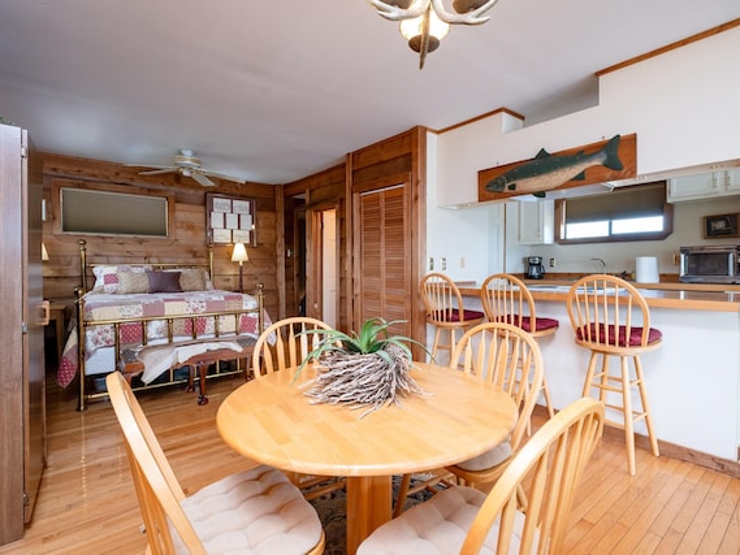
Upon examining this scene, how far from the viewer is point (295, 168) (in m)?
5.28

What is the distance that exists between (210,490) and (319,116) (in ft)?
10.0

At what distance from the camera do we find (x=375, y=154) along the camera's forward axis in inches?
164

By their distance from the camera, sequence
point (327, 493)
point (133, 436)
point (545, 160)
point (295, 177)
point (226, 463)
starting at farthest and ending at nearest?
point (295, 177) → point (545, 160) → point (226, 463) → point (327, 493) → point (133, 436)

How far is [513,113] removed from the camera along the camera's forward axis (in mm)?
3255

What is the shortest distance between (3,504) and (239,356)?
186cm

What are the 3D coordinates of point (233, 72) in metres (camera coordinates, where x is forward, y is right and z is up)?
(2.68, -0.95, 1.43)

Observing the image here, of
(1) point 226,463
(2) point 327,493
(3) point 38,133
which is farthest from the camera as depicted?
(3) point 38,133

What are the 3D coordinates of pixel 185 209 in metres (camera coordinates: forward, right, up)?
(5.65, -2.68, 0.99)

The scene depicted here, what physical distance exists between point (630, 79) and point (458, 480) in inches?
107

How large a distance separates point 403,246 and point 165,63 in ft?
7.78

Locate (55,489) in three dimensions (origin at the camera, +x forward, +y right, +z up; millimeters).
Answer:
(2115, -1690, -1142)

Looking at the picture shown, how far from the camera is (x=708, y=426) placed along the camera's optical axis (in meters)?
2.11

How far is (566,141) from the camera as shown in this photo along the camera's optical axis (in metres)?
2.77

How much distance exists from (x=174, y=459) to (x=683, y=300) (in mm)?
3164

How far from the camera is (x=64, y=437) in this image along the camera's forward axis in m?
2.76

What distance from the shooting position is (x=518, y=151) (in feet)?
10.1

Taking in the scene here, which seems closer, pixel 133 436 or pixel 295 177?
pixel 133 436

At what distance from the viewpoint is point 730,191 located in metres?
3.37

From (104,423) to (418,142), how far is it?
11.7 ft

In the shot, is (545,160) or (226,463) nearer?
(226,463)

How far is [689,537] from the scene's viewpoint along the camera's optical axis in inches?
62.1

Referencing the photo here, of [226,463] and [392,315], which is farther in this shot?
[392,315]
